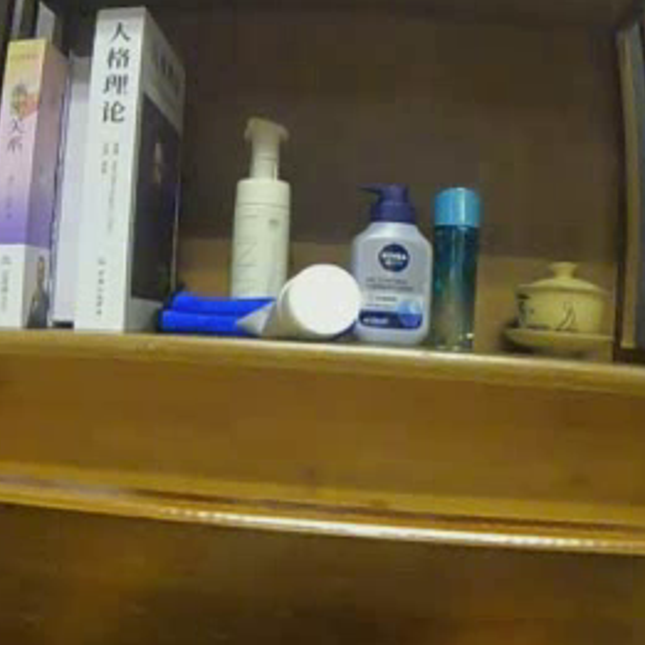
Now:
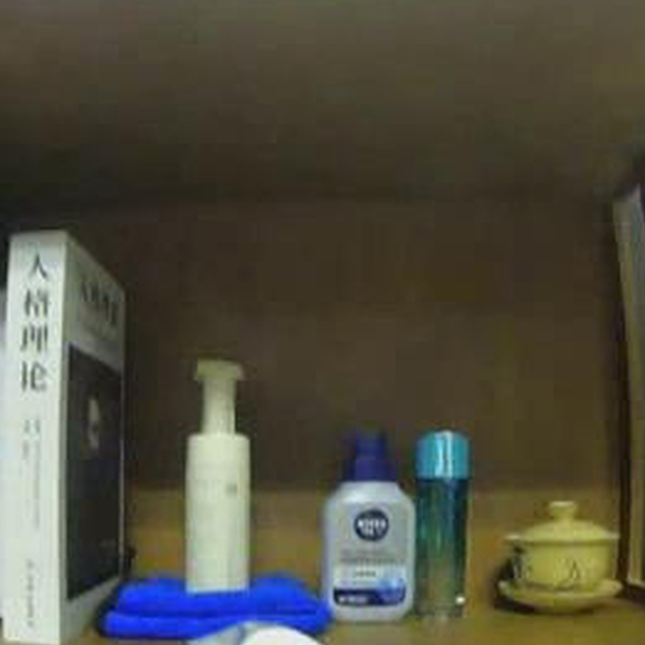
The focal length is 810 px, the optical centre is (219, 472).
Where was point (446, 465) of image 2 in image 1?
[460, 215]
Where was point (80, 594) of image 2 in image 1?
[140, 297]
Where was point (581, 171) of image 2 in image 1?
[586, 2]
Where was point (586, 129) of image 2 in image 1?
out of view
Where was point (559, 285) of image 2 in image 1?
[566, 94]
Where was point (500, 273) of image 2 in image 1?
[514, 80]
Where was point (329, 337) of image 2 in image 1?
[362, 122]
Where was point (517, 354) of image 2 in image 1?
[526, 147]
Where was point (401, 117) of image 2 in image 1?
out of view
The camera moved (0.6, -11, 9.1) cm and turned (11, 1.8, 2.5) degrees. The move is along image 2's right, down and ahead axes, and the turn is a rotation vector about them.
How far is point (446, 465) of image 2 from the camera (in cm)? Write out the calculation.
In image 1: (460, 215)
Lens distortion: too large to triangulate
Depth by eye ≈ 51.2 cm
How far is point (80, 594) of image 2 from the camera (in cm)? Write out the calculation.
In image 1: (140, 297)
Lens distortion: too large to triangulate
Depth by eye ≈ 46.7 cm
